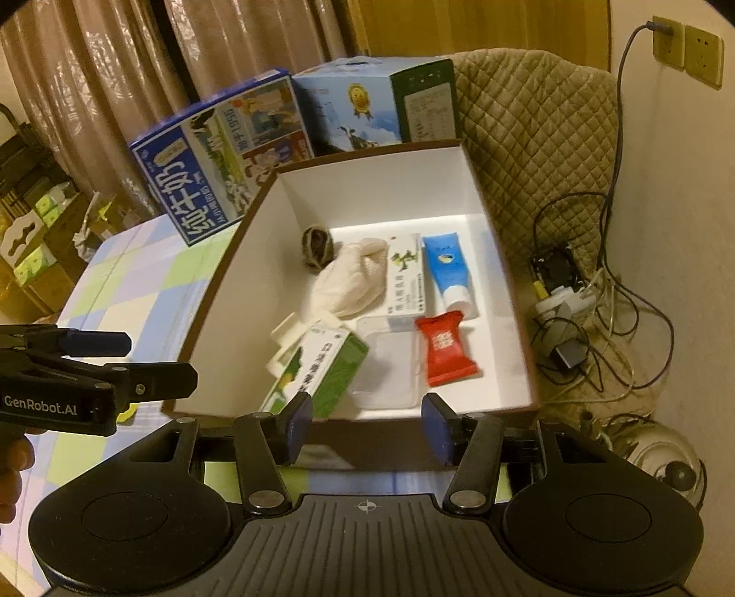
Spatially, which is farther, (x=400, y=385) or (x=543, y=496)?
(x=400, y=385)

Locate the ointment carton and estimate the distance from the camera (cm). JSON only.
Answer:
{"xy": [406, 275], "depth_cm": 36.8}

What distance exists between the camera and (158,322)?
0.46 m

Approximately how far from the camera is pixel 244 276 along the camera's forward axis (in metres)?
0.34

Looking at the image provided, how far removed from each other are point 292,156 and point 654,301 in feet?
2.49

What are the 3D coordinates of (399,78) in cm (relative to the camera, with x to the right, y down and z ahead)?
(4.2, -29.9, 35.4)

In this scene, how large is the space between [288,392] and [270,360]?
6.0 cm

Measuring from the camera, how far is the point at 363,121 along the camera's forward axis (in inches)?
17.43

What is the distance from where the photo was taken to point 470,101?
506 millimetres

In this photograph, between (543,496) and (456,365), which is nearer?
(543,496)

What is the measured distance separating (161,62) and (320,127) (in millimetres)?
1202

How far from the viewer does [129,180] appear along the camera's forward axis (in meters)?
1.44

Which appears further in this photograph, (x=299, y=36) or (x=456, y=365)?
(x=299, y=36)

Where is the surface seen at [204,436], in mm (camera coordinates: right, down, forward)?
(-44, 32, 82)

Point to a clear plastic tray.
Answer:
[388,363]

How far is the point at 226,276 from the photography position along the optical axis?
0.31 metres

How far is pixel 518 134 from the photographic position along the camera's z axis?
0.53m

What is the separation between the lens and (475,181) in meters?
0.32

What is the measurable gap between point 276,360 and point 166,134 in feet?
1.32

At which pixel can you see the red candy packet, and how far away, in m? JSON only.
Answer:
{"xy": [443, 346], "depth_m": 0.307}

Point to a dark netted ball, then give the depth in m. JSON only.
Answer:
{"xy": [317, 245], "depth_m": 0.420}
